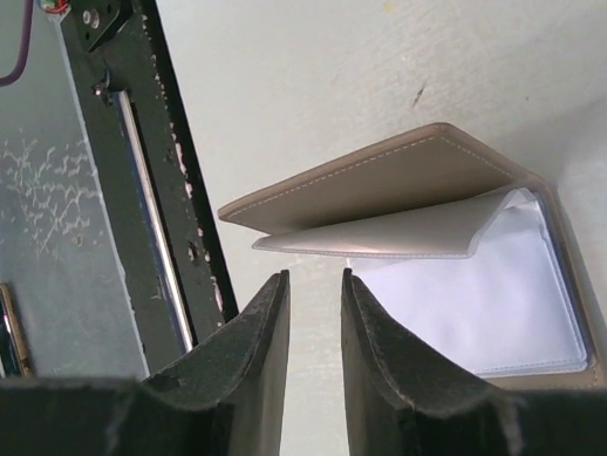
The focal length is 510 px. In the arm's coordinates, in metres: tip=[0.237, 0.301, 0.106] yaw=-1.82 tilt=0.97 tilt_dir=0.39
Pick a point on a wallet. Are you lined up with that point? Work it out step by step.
Wallet: at (423, 208)
Spot straight below the gripper: (458, 237)
Error right in the picture ≈ 0.008 m (measured parallel to the ground, though from here the point appears left of the landing spot)
Error up in the picture ≈ 0.018 m
Picture right, in the arm's axes = (cos(yaw), sin(yaw)) = (cos(-1.82), sin(-1.82)) = (-0.247, -0.969)
Picture up, in the arm's axes = (-sin(yaw), cos(yaw)) = (0.969, -0.247)
Move = error right × picture right + error up × picture up = 0.008 × (-0.247, -0.969) + 0.018 × (0.969, -0.247) = (0.015, -0.012) m
Target = tip + move = (0.237, 0.301) + (0.015, -0.012) = (0.252, 0.289) m
Length of the move = √(0.015² + (-0.012)²) = 0.019 m
Lined up (within 0.02 m)? 0.019 < 0.02, so yes
